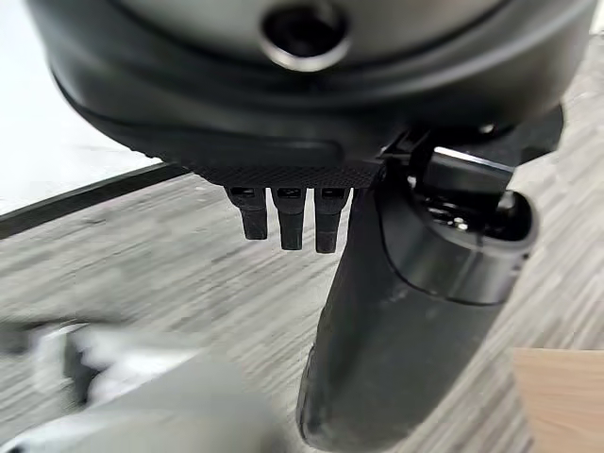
Which is more close to camera, the spot at pixel (224, 223) or the spot at pixel (384, 410)? Answer: the spot at pixel (384, 410)
Please compute the straight-line distance between the spot at pixel (231, 264) and the spot at pixel (567, 192). Answer: about 127.5 cm
Who's farther from the camera here, the spot at pixel (285, 360) or the spot at pixel (567, 192)? Answer: the spot at pixel (567, 192)
I want to know how far the spot at pixel (578, 208) is from the spot at pixel (285, 360). Answer: about 124.1 cm
Compute the depth of the spot at pixel (17, 236) in camera coordinates. Answer: about 48.0 cm
In this picture, how far from the camera is the spot at pixel (231, 264)? Answer: about 59.1 cm
